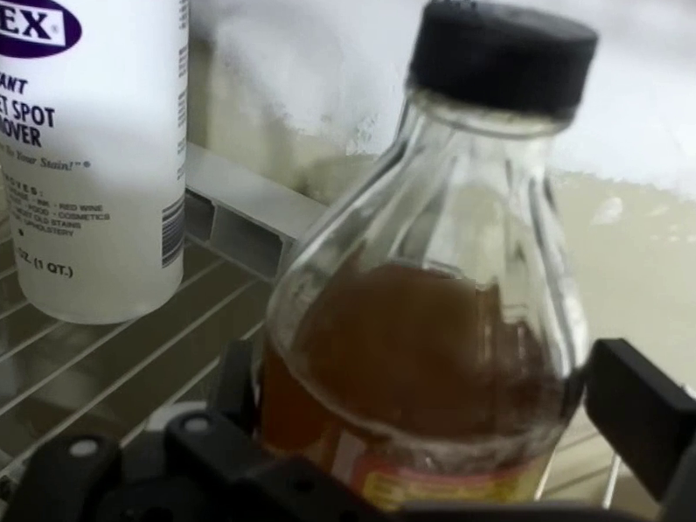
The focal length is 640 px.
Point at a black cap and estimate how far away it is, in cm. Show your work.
Location: (502, 61)
Edges: (418, 36), (585, 76)
Apparent size = sqrt((585 - 418)^2 + (76 - 36)^2) = 172 px
Real size: about 3.0 cm
Distance = focal length * real size / apparent size = 640 * 3.0 / 172 = 11.2 cm
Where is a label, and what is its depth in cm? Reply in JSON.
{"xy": [443, 484], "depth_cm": 12.5}
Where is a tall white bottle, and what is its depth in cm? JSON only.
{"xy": [93, 161], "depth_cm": 25.6}
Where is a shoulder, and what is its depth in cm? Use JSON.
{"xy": [409, 231], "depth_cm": 12.6}
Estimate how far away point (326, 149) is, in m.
0.418
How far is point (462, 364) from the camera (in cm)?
12.3
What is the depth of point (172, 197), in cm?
28.9
